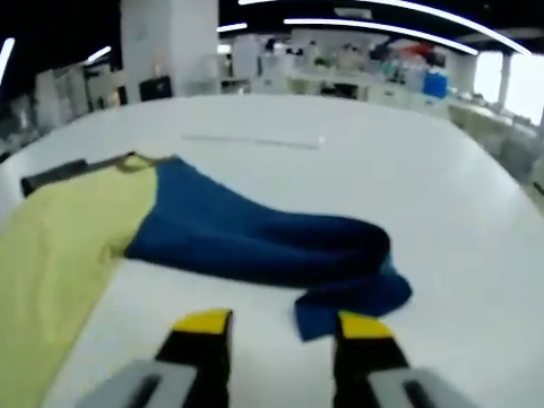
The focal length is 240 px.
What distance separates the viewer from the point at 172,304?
151mm

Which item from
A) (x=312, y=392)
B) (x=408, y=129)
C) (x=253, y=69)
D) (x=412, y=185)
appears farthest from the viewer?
(x=253, y=69)

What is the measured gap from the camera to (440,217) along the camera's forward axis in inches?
8.79

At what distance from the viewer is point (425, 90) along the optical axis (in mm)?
1834

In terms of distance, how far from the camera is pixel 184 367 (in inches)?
2.42

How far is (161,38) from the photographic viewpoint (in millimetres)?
2097

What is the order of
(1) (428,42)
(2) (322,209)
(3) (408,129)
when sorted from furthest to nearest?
1. (1) (428,42)
2. (3) (408,129)
3. (2) (322,209)

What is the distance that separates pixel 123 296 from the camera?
15.2cm

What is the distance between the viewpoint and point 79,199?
0.891 feet

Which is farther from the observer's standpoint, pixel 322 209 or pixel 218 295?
pixel 322 209

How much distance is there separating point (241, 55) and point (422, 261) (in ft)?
8.394

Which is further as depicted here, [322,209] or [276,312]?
[322,209]

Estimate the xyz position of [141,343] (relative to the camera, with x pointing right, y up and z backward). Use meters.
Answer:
(-0.088, -0.093, -0.122)

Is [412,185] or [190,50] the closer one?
[412,185]

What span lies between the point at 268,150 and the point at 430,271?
30.2 centimetres

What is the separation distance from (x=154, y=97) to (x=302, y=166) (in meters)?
2.698

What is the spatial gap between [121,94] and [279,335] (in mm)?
3915

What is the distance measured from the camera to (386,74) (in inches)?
182.07

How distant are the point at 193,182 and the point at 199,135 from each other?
23.5 centimetres

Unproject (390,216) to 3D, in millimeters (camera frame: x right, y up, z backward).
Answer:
(126, -13, -230)

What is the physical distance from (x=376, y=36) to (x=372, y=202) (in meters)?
7.078

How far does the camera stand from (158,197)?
0.265 metres

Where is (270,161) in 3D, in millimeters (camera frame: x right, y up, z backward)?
(-2, 65, -354)
